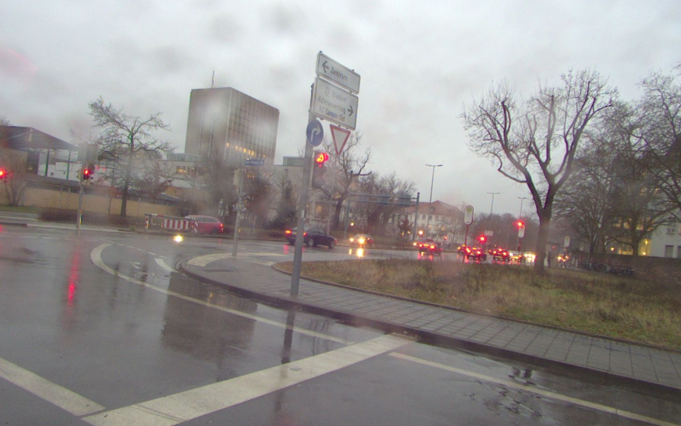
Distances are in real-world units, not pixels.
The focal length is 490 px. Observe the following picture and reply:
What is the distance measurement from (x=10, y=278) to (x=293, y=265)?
8.58m

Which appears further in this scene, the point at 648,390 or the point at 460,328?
the point at 460,328

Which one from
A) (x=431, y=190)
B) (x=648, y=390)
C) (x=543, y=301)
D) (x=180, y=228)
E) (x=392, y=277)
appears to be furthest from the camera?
(x=431, y=190)

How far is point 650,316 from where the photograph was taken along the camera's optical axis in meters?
12.3

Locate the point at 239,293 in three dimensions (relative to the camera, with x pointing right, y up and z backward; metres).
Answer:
(-2.29, -1.75, -10.91)

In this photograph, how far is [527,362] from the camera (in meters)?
7.73

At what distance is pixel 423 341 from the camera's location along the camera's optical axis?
8414 mm

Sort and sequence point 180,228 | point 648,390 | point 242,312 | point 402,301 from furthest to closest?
point 180,228, point 402,301, point 242,312, point 648,390

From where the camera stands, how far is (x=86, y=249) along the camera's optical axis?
48.4ft

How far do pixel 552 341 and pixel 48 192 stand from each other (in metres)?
59.3

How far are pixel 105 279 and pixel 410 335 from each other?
21.2ft

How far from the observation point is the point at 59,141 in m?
71.3

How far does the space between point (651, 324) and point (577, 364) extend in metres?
4.93

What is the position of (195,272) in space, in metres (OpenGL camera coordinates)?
(-3.88, -1.53, -12.83)

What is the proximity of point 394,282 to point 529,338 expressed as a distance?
527 centimetres

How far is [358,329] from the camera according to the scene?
8559 mm

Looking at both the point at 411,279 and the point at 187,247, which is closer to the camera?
the point at 411,279

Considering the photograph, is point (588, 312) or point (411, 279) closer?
point (588, 312)

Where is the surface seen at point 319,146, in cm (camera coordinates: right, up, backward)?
(-50, 146, -1126)

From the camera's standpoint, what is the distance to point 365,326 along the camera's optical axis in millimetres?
8876

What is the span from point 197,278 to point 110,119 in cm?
4597

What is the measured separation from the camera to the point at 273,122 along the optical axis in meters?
11.1

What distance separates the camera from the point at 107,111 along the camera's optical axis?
168ft
